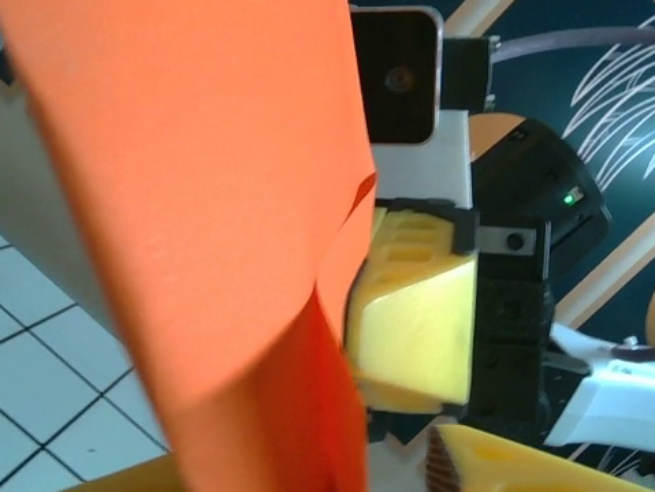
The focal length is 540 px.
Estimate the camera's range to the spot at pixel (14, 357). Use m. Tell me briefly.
It's roughly 0.51 meters from the lens.
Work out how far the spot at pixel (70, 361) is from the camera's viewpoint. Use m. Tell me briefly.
Roughly 0.56 meters.
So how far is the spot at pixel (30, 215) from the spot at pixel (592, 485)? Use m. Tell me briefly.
The distance is about 0.78 meters.
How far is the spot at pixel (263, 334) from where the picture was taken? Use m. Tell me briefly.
Looks like 0.06 meters.
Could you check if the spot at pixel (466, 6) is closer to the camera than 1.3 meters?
yes
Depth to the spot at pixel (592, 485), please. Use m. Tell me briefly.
The spot at pixel (592, 485) sits about 0.07 meters away.
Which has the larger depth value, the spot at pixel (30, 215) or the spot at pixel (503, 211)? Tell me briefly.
The spot at pixel (30, 215) is more distant.
